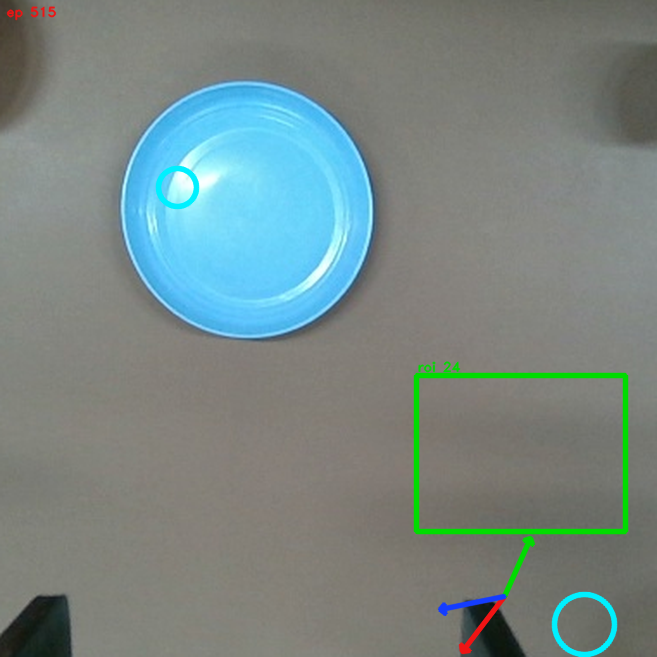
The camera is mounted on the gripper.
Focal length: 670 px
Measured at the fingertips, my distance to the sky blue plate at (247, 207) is 0.429 metres.
